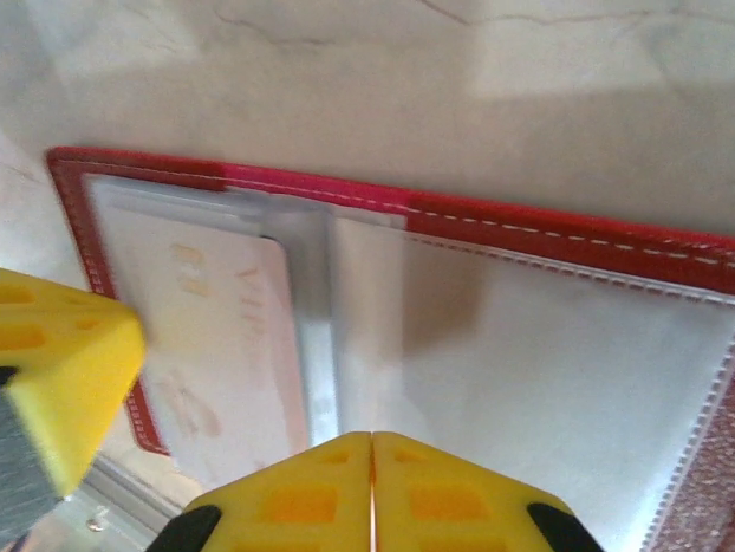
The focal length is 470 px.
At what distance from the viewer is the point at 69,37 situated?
0.100m

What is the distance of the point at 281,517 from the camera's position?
0.068 m

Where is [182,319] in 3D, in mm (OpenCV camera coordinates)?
(-44, 11, 111)

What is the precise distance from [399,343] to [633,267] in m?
0.043

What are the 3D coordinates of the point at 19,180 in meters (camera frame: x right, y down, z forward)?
(-0.106, -0.029, 0.139)

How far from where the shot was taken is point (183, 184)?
9.8 cm

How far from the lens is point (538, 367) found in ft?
0.263

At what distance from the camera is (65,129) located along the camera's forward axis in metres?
0.116

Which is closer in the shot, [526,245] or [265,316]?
[526,245]

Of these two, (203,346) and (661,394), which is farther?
(203,346)

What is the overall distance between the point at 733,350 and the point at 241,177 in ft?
0.285

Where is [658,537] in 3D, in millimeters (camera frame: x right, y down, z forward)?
(55, 49, 87)

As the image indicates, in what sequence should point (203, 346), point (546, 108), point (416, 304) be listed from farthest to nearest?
point (203, 346), point (416, 304), point (546, 108)

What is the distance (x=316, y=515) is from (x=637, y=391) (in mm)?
55

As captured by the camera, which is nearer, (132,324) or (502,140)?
(502,140)

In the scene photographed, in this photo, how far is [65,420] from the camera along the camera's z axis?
0.092 metres

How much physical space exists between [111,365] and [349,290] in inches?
2.41

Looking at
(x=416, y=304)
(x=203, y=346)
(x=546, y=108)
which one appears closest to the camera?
(x=546, y=108)

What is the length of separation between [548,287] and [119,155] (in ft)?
0.319

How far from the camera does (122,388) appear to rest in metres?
0.113

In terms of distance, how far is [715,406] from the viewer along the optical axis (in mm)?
71

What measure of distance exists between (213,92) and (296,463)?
69 millimetres

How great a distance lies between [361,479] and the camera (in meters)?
0.069
